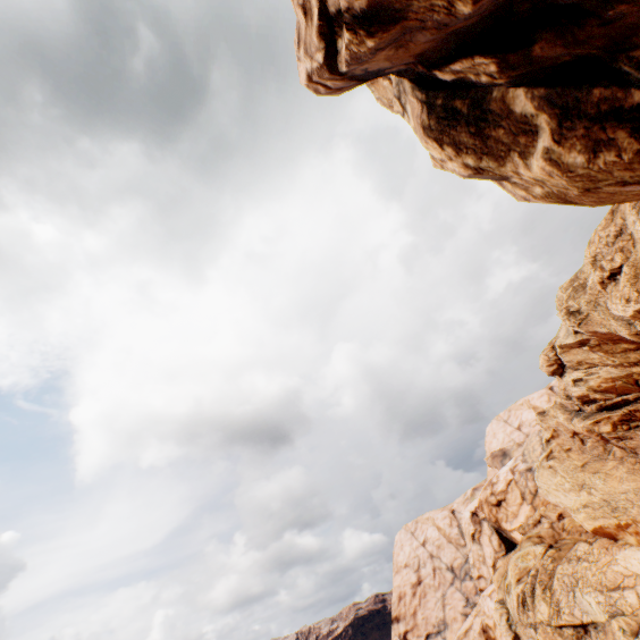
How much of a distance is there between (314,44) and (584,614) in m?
58.1

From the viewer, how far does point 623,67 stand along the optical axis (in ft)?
18.0

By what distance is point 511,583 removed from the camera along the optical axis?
48243mm

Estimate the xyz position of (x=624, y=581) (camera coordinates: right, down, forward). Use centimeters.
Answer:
(3247, 2812, 3854)

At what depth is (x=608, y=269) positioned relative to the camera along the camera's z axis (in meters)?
22.4

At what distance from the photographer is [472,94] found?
300 inches

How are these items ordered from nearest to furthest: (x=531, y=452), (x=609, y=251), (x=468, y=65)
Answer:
(x=468, y=65) < (x=609, y=251) < (x=531, y=452)

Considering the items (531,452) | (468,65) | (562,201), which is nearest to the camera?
(468,65)

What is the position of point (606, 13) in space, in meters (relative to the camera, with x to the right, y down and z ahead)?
(3.52, -3.76, 4.80)

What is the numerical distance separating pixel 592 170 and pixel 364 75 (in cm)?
451

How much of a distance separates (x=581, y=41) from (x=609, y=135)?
1487mm

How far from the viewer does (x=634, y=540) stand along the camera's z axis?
40.2m

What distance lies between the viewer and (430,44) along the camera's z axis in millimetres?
6173

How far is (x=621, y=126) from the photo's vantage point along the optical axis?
5.86m

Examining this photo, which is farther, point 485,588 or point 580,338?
point 485,588

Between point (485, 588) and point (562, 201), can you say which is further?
point (485, 588)

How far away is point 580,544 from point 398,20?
60141 mm

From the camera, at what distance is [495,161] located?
761cm

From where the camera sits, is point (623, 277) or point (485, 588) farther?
point (485, 588)

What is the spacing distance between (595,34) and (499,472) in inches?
3081

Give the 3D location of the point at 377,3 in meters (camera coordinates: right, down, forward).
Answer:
(0.79, -4.42, 5.38)

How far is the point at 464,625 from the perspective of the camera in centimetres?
6402

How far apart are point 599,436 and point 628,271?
2623cm
